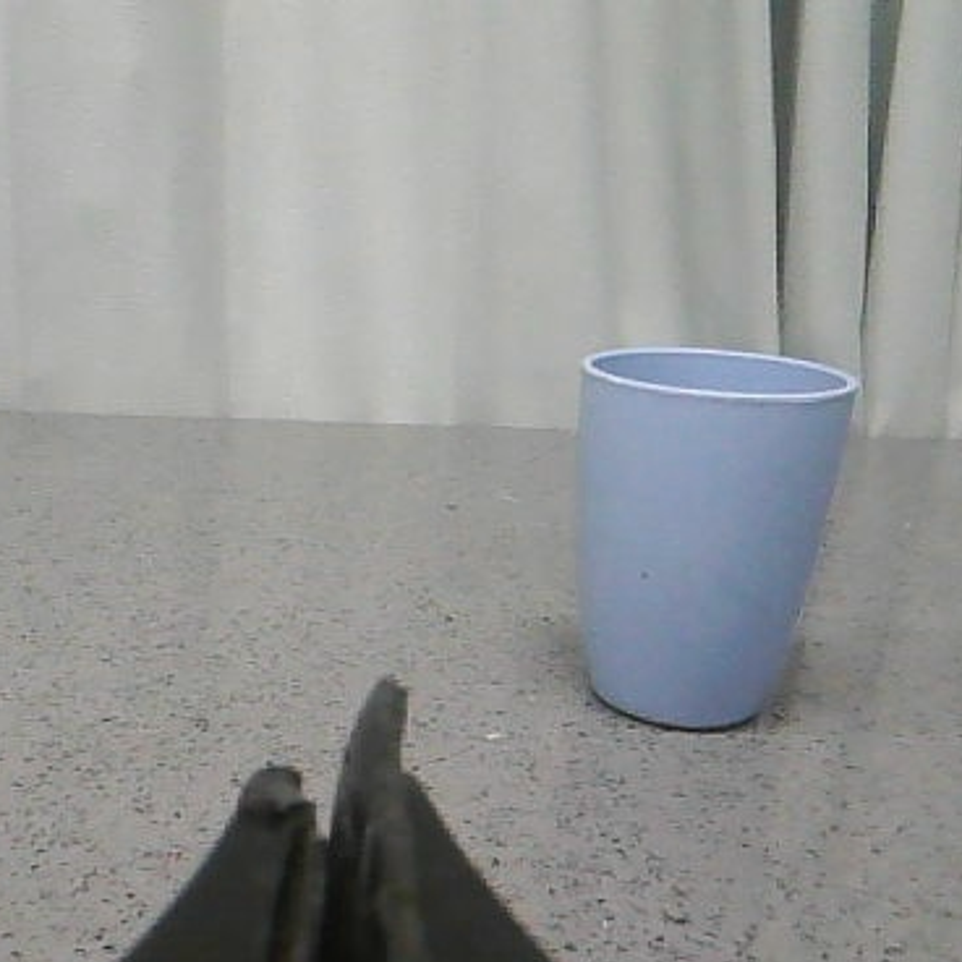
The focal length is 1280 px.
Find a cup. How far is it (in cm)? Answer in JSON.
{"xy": [707, 445], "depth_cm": 35.1}
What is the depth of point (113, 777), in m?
0.350
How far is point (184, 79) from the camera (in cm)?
71.4
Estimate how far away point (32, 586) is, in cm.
49.5
